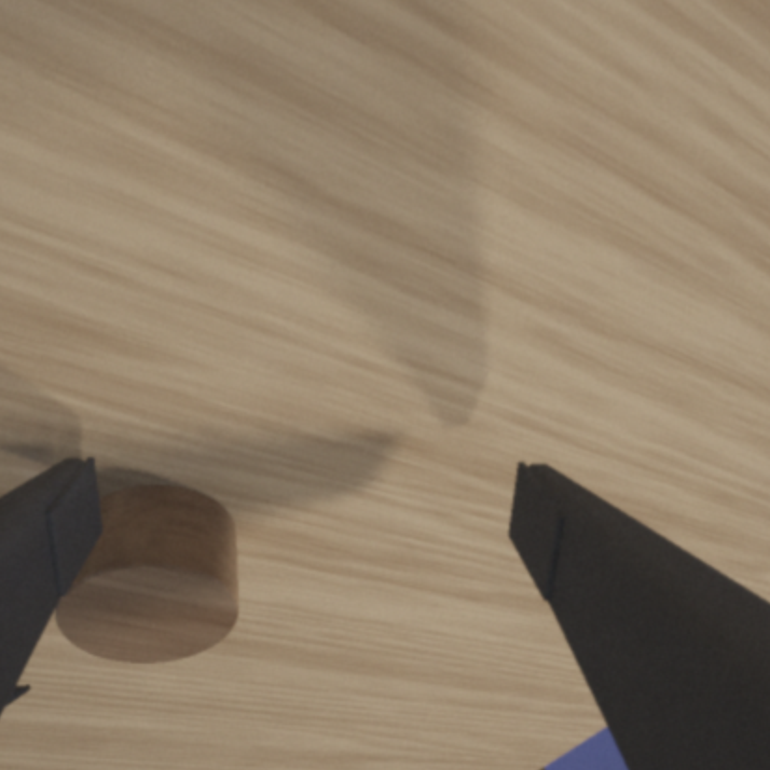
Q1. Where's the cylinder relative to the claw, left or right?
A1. left

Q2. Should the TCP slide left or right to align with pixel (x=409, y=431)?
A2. right

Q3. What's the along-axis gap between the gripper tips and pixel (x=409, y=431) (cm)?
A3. 1.8 cm

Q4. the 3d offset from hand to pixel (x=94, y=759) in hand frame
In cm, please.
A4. 7.4 cm left, then 13.4 cm down, then 5.3 cm forward

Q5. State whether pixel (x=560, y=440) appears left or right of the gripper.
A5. right

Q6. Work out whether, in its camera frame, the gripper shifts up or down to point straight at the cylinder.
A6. down

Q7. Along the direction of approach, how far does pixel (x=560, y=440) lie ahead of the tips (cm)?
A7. 2.4 cm

